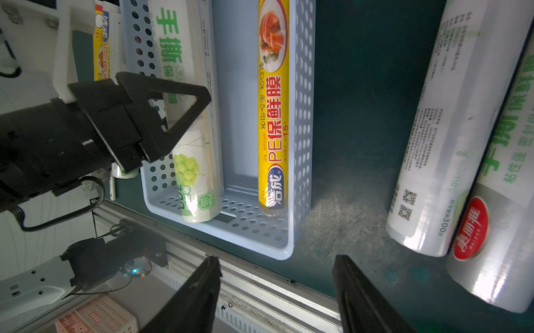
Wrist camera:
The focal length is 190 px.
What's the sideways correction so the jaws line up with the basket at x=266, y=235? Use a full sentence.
The left/right displacement of the basket at x=266, y=235 relative to the tool tip is 0.006 meters left.

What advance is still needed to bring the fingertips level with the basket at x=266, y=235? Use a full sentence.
Along where the gripper points, the separation between its tips and the basket at x=266, y=235 is 0.087 meters.

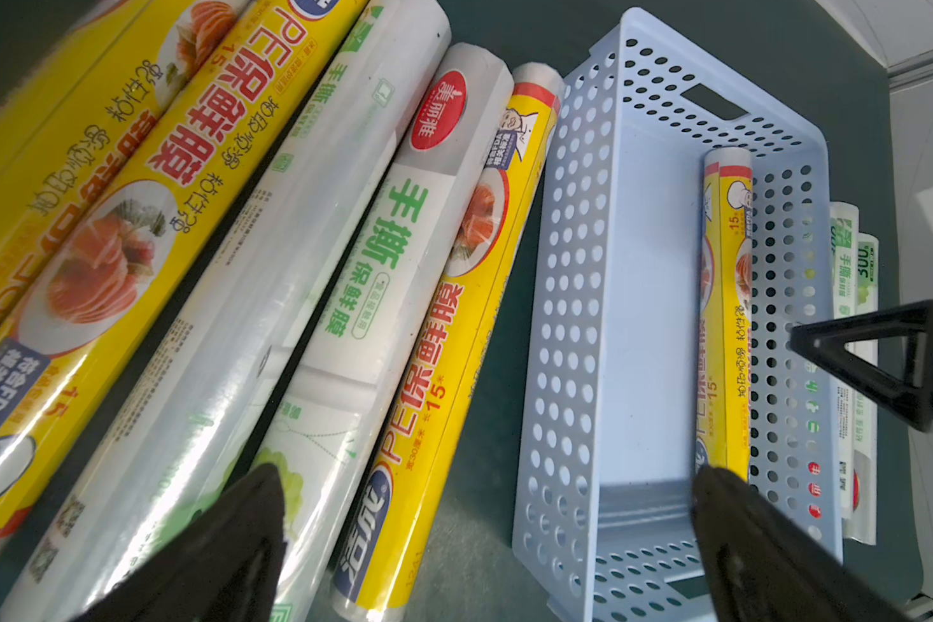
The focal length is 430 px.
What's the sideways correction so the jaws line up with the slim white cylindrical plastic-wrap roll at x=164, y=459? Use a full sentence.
The left/right displacement of the slim white cylindrical plastic-wrap roll at x=164, y=459 relative to the tool tip is 0.123 meters left.

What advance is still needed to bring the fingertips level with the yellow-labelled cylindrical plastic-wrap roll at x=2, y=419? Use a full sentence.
Along where the gripper points, the separation between its tips and the yellow-labelled cylindrical plastic-wrap roll at x=2, y=419 is 0.042 meters.

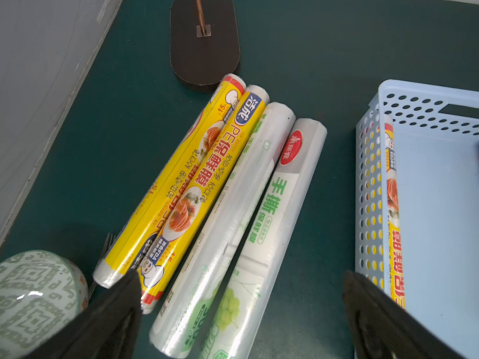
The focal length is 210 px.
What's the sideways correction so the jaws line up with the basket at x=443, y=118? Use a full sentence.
The left/right displacement of the basket relative to the tool tip is 0.275 meters right.

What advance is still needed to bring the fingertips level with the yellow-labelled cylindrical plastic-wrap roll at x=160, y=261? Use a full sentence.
Along where the gripper points, the separation between its tips and the yellow-labelled cylindrical plastic-wrap roll at x=160, y=261 is 0.108 meters.

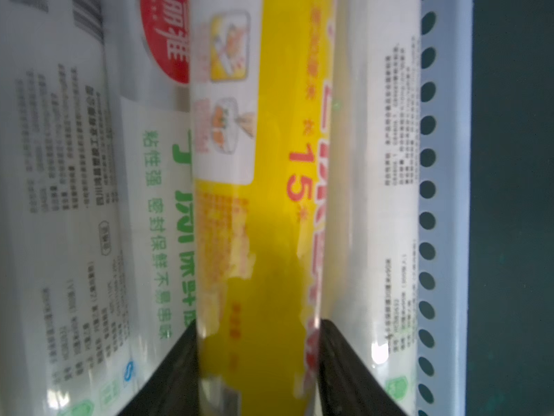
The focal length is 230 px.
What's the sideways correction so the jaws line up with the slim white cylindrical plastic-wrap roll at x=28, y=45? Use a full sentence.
The left/right displacement of the slim white cylindrical plastic-wrap roll at x=28, y=45 relative to the tool tip is 0.081 meters left.

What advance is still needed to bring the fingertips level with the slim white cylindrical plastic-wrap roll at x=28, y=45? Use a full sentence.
Along where the gripper points, the separation between its tips and the slim white cylindrical plastic-wrap roll at x=28, y=45 is 0.031 meters.

